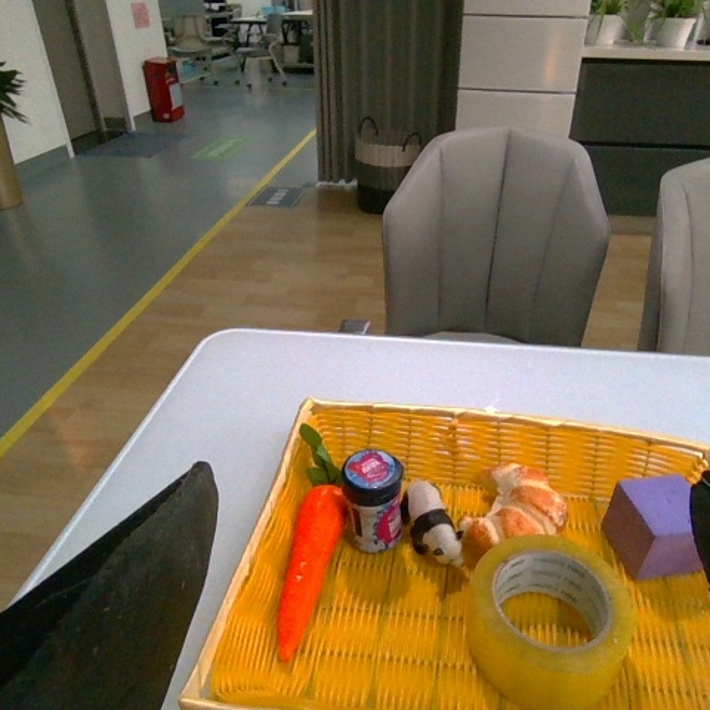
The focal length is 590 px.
1. Should a rope on the croissant be pulled leftwards to centre it in the frame?
yes
2. If I put my fingers on the right side of the carrot, from the camera's view, are they between the carrot and the tape?
yes
3. Is the carrot's pixel column index in the image lower than the croissant's?
yes
4. Taking min over x of the image's centre point and the tape, which would be picked, the centre or the object?
the centre
